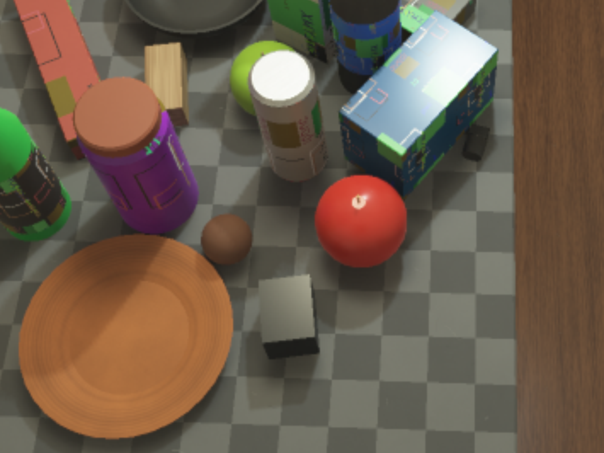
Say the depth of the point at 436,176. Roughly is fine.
36 inches

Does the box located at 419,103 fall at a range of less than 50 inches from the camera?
yes

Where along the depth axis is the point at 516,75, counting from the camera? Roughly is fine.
80 inches

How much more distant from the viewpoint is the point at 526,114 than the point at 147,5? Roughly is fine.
38 inches

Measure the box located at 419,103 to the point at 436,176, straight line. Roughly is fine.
3 inches

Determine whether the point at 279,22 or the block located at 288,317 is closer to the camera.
the block located at 288,317

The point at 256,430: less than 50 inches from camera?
yes

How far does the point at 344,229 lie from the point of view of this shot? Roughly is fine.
33 inches

